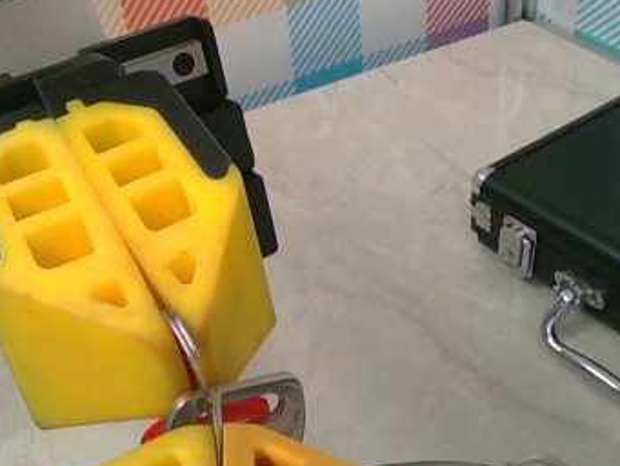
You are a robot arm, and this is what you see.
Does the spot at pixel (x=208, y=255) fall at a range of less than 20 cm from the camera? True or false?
true
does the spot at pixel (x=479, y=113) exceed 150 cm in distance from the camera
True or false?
false
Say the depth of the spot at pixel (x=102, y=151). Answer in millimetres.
138 mm or so.
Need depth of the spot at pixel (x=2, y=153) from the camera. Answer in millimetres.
It's 128 mm away.
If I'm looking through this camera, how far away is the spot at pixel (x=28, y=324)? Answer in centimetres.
Close to 10.9 cm.
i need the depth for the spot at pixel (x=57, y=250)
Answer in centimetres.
Its depth is about 11.7 cm.
